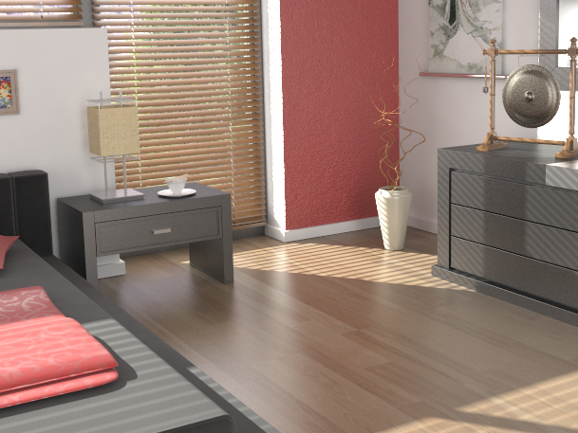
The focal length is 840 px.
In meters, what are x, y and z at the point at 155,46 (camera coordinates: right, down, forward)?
(-0.71, -0.90, 4.39)

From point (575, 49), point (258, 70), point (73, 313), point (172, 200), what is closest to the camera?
point (73, 313)

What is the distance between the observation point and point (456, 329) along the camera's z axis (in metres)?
3.29

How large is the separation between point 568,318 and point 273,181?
195cm

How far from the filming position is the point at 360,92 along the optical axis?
15.8 ft

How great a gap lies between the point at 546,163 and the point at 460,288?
2.42ft

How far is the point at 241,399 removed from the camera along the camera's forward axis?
8.88ft

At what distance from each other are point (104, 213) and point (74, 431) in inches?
73.2

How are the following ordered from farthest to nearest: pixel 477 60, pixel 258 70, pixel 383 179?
pixel 383 179 > pixel 258 70 > pixel 477 60

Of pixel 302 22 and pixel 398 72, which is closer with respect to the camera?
pixel 302 22

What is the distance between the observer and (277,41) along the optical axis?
452cm

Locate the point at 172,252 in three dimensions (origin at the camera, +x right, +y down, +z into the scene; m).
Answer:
(-0.63, 0.19, 4.55)

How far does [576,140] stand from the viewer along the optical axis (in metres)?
3.54

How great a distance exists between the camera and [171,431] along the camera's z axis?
1826mm

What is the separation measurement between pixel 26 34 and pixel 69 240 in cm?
95

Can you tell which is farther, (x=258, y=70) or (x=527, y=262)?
(x=258, y=70)

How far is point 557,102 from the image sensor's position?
356 cm

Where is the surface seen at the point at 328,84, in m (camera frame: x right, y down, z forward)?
(0.22, -0.74, 4.70)

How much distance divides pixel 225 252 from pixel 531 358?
59.7 inches

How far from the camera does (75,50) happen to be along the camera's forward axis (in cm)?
385

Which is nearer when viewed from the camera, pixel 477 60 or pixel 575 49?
pixel 575 49

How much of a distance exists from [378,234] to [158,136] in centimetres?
137

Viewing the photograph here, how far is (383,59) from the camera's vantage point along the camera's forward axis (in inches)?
191
